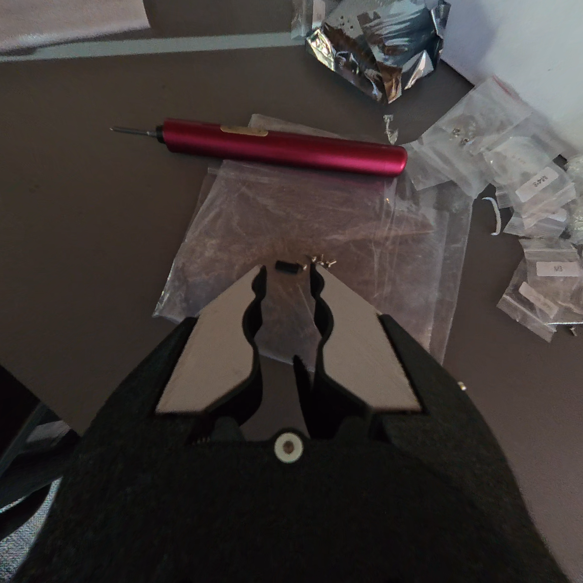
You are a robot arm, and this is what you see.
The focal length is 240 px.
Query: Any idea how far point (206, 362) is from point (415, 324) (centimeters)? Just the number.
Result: 13.7
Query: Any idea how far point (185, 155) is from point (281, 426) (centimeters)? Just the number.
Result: 19.4
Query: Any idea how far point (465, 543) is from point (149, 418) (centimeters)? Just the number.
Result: 6.7
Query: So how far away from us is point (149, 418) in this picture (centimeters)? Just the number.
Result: 6.1
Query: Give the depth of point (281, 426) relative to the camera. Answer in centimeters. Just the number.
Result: 14.8
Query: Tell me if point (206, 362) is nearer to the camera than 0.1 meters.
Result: Yes.
